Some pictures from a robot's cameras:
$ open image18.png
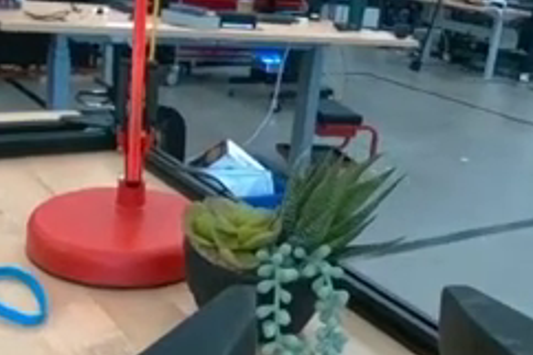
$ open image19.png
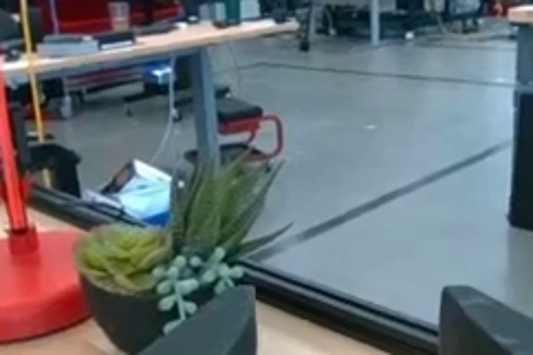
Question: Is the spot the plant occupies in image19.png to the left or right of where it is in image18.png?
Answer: left

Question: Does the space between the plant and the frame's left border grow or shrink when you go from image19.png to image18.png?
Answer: grow

